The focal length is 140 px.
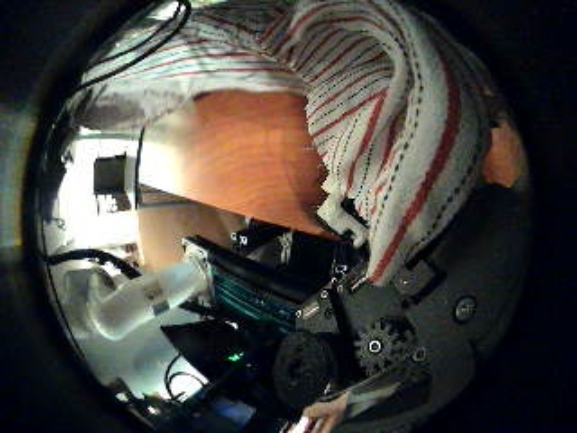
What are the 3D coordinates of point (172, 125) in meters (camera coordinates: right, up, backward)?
(-0.281, 0.221, -0.240)

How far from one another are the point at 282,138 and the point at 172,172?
0.270 metres

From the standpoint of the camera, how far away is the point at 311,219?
127mm

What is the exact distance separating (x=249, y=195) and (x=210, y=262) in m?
0.231

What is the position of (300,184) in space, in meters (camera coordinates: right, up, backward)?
(0.016, 0.027, -0.128)

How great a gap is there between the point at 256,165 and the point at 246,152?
0.024 meters

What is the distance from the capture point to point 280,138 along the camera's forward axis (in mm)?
130

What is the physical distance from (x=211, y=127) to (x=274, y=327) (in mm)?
394

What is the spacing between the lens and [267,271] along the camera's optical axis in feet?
0.826

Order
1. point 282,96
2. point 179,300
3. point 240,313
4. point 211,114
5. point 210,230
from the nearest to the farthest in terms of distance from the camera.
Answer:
point 282,96
point 211,114
point 179,300
point 240,313
point 210,230

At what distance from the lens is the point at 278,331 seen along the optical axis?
235 millimetres

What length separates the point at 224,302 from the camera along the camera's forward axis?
0.295 m

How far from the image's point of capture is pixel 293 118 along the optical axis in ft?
0.399

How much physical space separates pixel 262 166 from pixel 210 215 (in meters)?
1.373

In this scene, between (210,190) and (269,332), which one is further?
(269,332)

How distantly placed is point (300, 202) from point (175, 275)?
0.322 m

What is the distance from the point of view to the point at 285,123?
0.411 ft

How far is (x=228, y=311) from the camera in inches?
11.69

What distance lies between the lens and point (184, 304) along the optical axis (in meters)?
0.269

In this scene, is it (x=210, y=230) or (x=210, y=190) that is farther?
(x=210, y=230)

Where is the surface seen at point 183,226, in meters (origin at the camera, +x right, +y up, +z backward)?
(-1.395, -0.185, -1.614)

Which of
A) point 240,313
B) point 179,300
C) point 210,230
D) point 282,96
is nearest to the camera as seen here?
point 282,96

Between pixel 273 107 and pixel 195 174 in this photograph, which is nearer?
pixel 273 107
